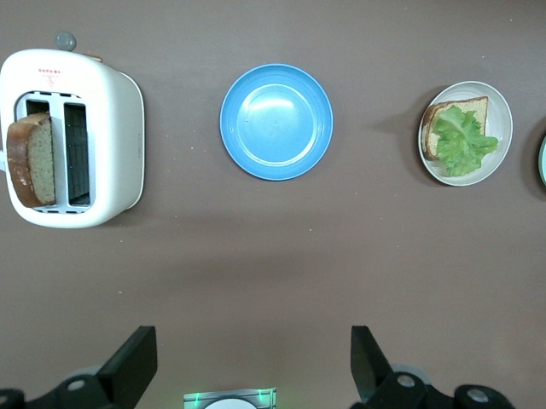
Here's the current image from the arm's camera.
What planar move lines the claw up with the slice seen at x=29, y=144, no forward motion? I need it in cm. 25.9 left, 11.4 up
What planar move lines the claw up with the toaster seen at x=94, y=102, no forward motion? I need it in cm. 21.5 left, 17.1 up
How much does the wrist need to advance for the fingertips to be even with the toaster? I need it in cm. 25.8
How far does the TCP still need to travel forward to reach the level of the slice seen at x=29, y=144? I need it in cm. 20.3
